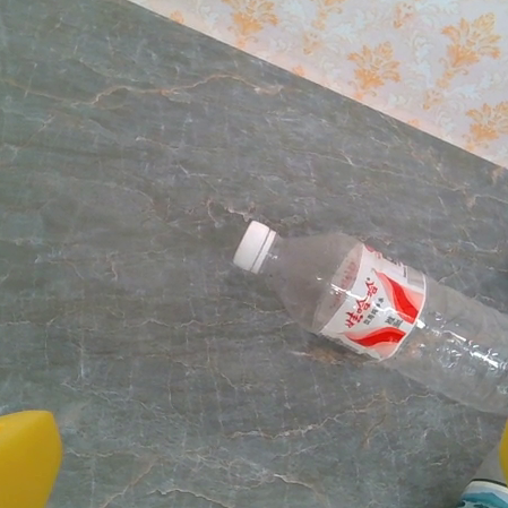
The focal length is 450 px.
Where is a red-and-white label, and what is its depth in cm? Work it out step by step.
Pixel: (381, 308)
Endpoints: (356, 351), (400, 265)
Apparent span = √((400 − 356)² + (351 − 265)²) = 97 px
Physical span ≈ 6.3 cm
Depth = focal length × physical span ÷ apparent span = 450 × 6.3 ÷ 97 = 29.2 cm
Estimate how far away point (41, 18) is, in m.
0.401
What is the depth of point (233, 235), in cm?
33.9
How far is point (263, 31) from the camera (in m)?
0.465
